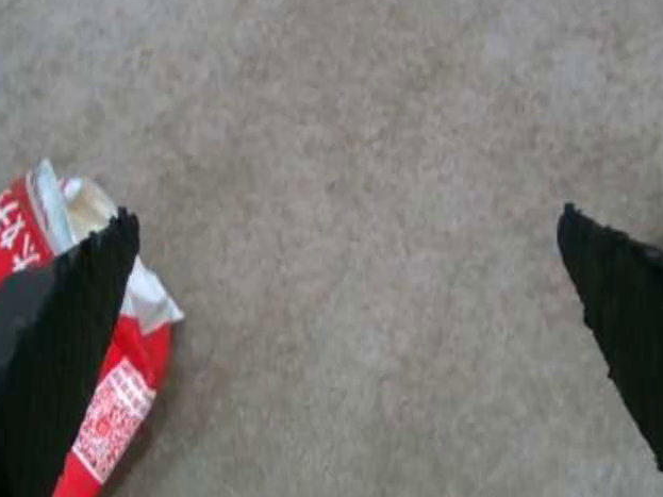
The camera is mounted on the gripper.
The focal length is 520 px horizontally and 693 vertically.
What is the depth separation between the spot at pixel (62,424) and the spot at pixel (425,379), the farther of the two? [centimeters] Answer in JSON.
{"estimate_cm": 18.9}
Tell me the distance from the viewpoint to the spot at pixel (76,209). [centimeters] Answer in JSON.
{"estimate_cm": 27.5}
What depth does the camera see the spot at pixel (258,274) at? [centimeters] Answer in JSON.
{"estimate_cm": 30.3}
